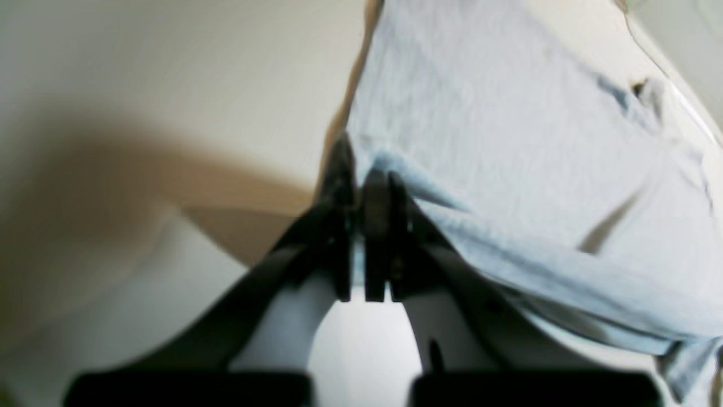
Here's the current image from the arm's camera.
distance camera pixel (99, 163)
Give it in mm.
150mm.

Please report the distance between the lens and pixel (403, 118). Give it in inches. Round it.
9in.

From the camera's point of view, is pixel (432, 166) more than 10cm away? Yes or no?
Yes.

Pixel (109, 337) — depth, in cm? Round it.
14cm.

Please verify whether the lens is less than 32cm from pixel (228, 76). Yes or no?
Yes.

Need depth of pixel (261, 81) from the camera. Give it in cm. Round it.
20cm.

